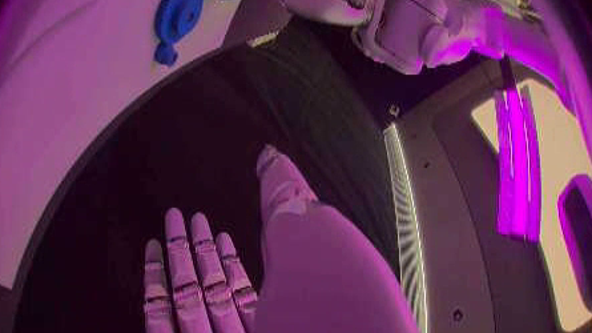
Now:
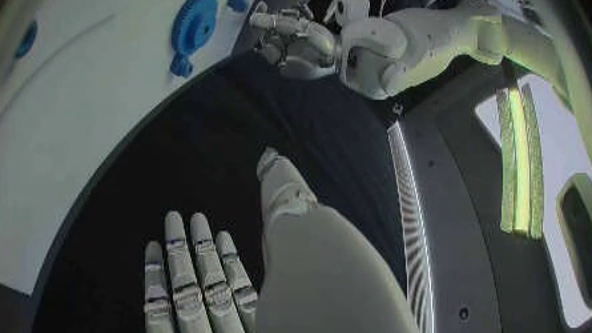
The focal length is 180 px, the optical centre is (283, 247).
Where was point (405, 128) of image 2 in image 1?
[401, 130]
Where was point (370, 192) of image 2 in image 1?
[365, 193]
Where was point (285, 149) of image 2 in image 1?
[282, 148]
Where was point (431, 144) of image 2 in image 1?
[427, 147]
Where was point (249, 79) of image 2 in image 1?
[244, 76]
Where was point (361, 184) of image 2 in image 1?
[356, 184]
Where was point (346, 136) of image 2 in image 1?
[342, 136]
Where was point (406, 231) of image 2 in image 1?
[401, 233]
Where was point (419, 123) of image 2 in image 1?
[415, 124]
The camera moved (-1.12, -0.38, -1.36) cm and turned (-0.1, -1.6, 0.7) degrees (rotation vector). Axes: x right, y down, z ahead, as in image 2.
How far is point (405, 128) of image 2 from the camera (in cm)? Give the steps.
In image 1: (401, 130)
Lens distortion: too large to triangulate
Depth: about 203.7 cm
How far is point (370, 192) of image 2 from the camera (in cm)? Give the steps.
In image 1: (365, 193)
Lens distortion: too large to triangulate
Depth: about 126.1 cm
